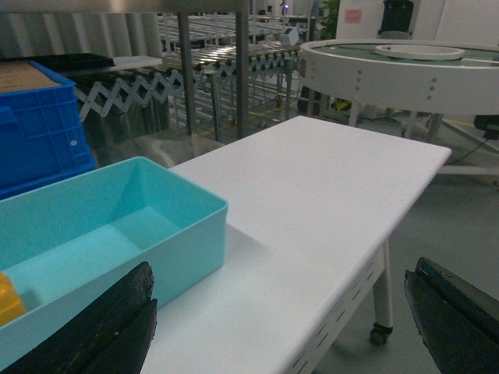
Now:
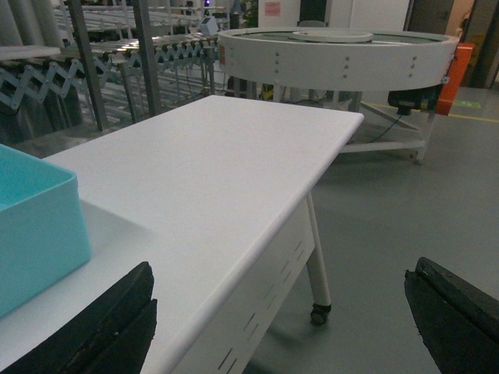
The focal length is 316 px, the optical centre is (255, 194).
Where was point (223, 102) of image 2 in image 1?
[312, 125]
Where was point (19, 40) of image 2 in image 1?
[129, 50]
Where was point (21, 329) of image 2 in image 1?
[183, 313]
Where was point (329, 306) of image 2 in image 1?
[391, 328]
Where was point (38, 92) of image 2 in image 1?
[143, 98]
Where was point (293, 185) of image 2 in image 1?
[383, 219]
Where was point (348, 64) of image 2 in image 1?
[434, 85]
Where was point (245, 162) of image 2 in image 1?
[337, 191]
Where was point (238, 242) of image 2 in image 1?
[338, 268]
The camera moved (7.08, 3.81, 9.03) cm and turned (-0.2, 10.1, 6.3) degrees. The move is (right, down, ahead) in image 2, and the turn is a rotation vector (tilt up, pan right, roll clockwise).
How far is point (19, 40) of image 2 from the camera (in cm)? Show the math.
In image 1: (129, 50)
Lens distortion: small
Corrected for the turn = (129, 50) rotated by (0.2, -10.1, -6.3) degrees = (41, 54)
Shift in x = 41 - 19 = 22 px
Pixels from centre = 41 - 255 = -214 px
Depth = (focal length * move right - pixels from centre * move ahead) / shift = (316 * 7.08 - (-214) * 9.03) / 22 = (2237.28 - (-1932.42)) / 22 = 4169.7 / 22 = 189.5 cm
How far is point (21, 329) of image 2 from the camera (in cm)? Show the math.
In image 1: (183, 313)
Lens distortion: small
Corrected for the turn = (183, 313) rotated by (0.2, -10.1, -6.3) degrees = (136, 329)
Shift in x = 136 - 21 = 115 px
Pixels from centre = 136 - 255 = -119 px
Depth = (focal length * move right - pixels from centre * move ahead) / shift = (316 * 7.08 - (-119) * 9.03) / 115 = (2237.28 - (-1074.57)) / 115 = 3311.85 / 115 = 28.8 cm
